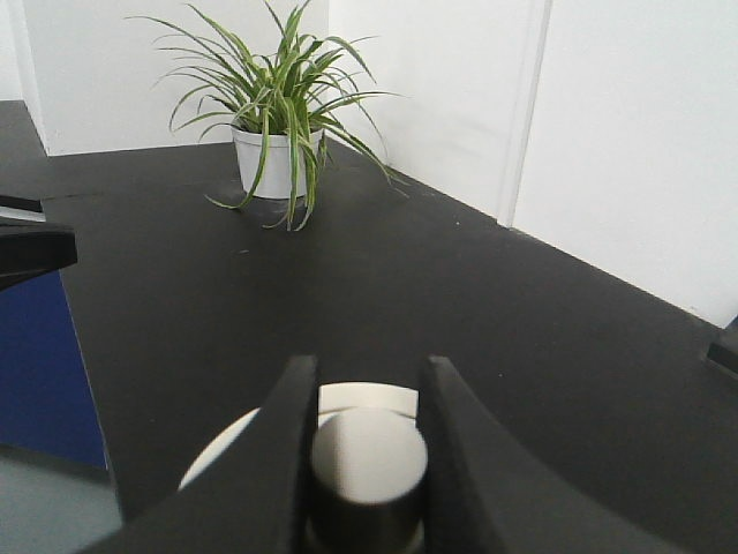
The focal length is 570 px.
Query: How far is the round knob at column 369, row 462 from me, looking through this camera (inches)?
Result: 4.3 inches
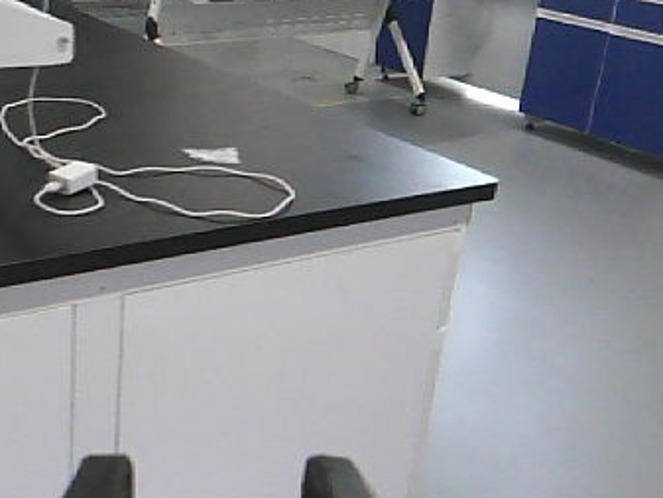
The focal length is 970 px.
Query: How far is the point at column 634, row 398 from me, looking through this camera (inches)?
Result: 95.7 inches
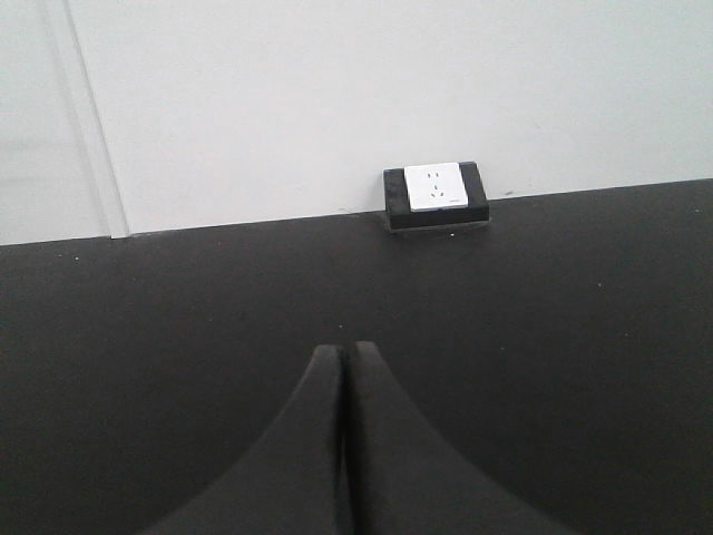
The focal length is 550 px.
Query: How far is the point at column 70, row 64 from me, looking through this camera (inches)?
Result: 30.4 inches
